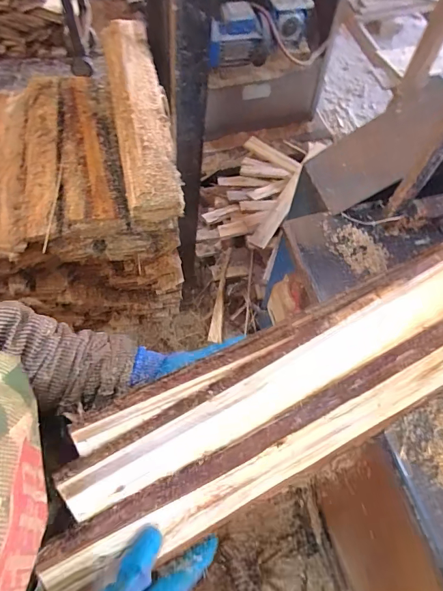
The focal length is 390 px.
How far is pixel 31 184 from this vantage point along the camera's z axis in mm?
773

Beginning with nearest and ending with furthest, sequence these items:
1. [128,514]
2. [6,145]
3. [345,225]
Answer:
1. [128,514]
2. [345,225]
3. [6,145]

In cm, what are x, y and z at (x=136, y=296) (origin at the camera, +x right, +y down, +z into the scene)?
(-23.8, 0.1, 107.5)

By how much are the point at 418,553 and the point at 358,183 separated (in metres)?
0.67

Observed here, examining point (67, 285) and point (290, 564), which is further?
point (290, 564)

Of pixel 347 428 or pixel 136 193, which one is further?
pixel 136 193

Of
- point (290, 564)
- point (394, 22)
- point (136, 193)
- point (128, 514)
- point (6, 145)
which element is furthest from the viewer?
point (394, 22)

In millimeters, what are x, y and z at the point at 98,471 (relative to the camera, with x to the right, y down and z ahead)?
(-117, 166, 371)

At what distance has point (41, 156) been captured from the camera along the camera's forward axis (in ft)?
2.62

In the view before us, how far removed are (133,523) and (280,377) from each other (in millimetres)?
200

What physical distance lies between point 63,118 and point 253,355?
30.93 inches

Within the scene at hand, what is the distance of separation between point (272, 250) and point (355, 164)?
72.1 cm

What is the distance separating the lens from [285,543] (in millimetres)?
1150

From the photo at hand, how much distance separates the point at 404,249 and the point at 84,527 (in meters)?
0.55

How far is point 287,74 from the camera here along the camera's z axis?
1536 mm

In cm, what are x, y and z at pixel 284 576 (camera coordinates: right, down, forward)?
(16.7, 75.3, 109.4)

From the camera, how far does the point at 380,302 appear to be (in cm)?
45.1

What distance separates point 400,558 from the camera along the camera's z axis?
77.9 centimetres

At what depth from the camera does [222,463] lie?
0.40m

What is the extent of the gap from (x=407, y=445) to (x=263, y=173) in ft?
4.31

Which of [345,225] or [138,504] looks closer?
[138,504]

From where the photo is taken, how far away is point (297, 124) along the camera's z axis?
5.773 ft

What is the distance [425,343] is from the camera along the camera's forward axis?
467 millimetres
